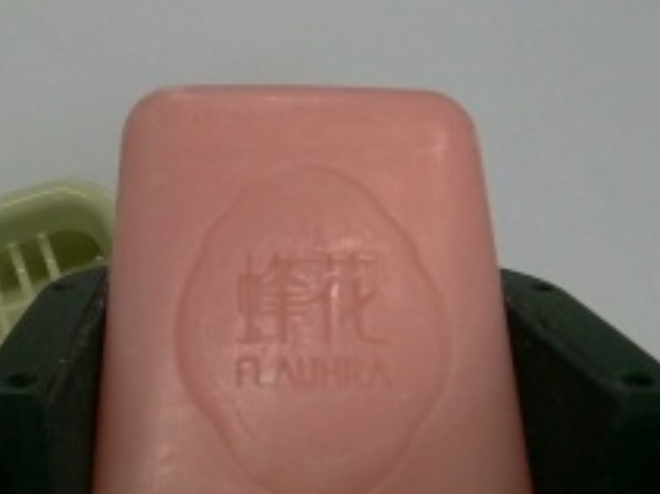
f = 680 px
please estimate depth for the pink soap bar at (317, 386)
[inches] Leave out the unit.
3

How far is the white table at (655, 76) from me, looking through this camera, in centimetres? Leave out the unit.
30

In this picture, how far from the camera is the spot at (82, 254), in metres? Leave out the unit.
0.19

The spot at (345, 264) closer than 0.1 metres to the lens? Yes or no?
Yes

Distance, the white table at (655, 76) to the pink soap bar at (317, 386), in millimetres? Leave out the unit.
270

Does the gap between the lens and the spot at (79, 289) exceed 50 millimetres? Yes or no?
Yes

